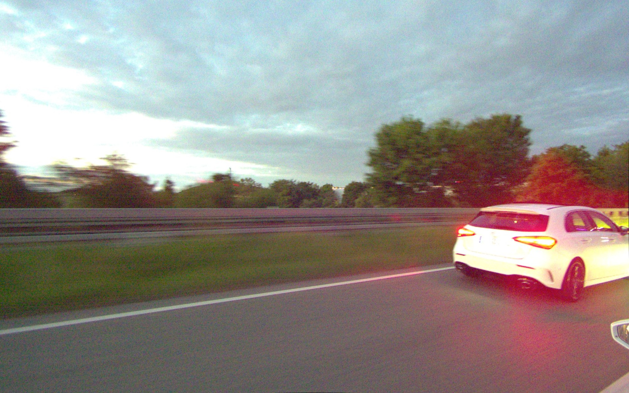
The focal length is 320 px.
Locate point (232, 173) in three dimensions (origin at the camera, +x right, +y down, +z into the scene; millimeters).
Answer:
(-10949, -3199, 41796)

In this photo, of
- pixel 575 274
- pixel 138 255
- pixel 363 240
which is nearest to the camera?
pixel 575 274

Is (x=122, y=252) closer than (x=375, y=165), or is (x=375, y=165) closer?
(x=122, y=252)

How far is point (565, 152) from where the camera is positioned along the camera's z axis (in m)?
43.6

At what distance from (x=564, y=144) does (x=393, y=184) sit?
102 ft

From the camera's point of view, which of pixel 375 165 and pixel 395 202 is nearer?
pixel 395 202

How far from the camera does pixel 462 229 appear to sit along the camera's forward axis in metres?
4.68

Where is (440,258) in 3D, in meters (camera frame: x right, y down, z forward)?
(1.83, 0.85, 4.79)

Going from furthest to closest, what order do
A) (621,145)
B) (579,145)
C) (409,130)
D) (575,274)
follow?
(621,145)
(579,145)
(409,130)
(575,274)

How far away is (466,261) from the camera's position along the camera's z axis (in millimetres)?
4461

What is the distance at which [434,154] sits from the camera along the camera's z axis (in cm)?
2708

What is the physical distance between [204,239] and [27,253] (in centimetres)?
293

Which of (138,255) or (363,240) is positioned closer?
(138,255)

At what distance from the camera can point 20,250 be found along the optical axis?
18.3 ft

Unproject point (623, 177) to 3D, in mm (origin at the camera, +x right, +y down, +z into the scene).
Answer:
(44815, -2926, 47173)

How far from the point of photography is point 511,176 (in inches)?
1340

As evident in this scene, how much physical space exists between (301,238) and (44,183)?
15.6m

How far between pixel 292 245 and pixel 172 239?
2.52 meters

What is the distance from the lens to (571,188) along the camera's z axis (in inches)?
1715

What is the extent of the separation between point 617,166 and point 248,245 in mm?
61654

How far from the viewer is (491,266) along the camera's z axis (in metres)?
4.18

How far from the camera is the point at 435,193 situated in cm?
2997

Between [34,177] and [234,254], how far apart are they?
15874mm
